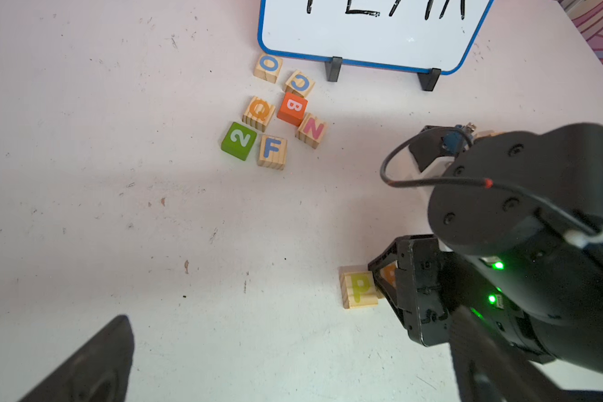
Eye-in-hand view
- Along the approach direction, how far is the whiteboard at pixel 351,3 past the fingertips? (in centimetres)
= 35.1
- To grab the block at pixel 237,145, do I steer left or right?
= left
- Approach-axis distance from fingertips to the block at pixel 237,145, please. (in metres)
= 0.236
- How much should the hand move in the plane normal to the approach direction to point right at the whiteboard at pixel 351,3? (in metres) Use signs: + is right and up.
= (0.089, 0.080)
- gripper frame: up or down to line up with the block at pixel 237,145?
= down
